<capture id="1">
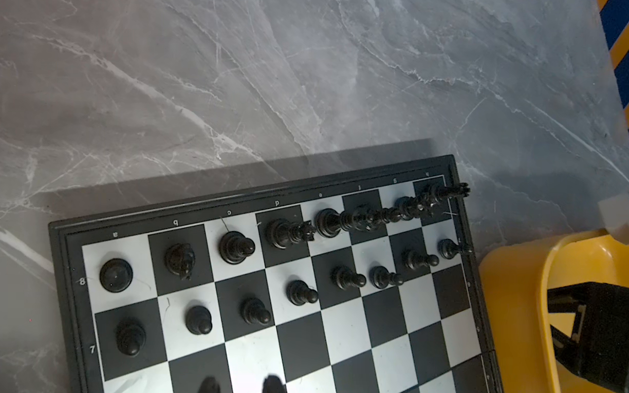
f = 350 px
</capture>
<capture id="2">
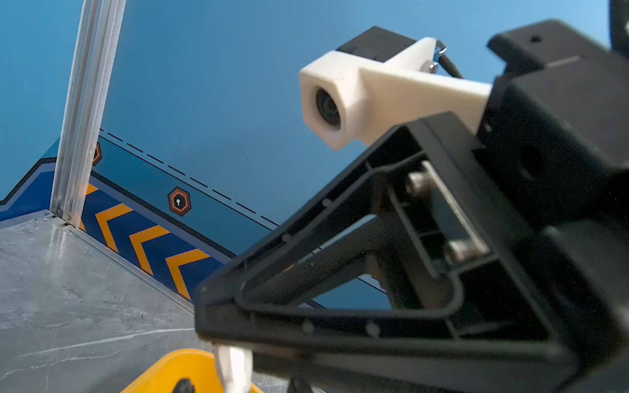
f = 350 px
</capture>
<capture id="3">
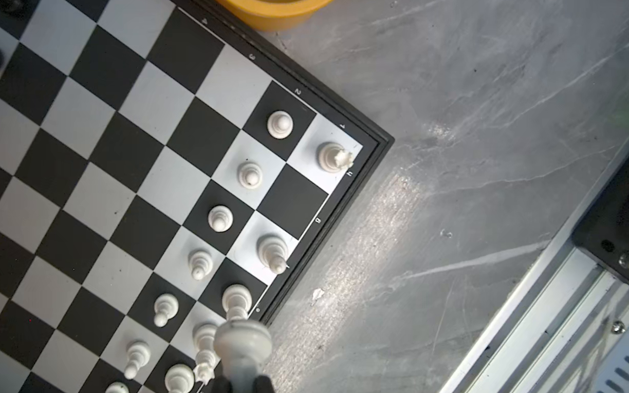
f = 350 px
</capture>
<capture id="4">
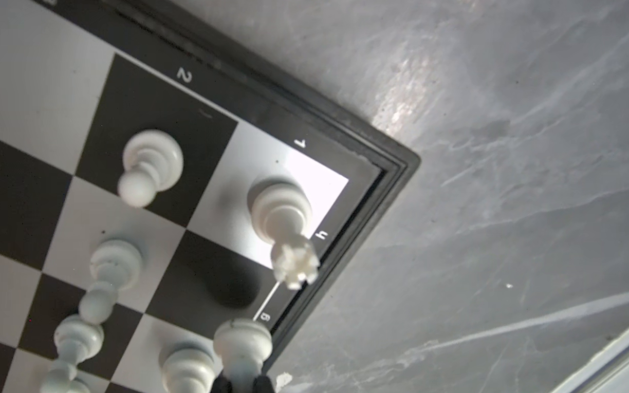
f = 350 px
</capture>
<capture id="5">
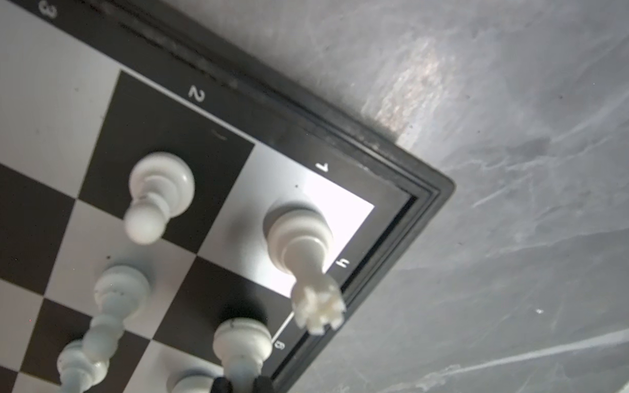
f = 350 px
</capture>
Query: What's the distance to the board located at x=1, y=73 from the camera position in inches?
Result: 2.6
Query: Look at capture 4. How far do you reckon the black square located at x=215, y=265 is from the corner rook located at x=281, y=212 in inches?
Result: 1.3
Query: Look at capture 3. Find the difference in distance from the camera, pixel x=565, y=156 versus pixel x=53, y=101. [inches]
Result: 3.9
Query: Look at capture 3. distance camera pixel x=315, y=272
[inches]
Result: 10.3
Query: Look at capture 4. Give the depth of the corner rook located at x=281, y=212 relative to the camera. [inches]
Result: 3.7
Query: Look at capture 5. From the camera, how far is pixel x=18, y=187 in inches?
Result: 3.0
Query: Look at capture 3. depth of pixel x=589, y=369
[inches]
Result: 12.3
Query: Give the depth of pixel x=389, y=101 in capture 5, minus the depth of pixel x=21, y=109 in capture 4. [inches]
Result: 1.2
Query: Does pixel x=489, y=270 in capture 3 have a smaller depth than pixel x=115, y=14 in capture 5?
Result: no
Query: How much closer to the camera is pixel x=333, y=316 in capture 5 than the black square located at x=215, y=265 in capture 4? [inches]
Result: 1.3
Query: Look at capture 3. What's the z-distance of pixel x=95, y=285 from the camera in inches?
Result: 8.2
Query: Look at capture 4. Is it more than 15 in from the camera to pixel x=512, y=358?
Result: no
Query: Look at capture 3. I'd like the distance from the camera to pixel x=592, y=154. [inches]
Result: 11.5
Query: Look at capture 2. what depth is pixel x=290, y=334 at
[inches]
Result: 3.4
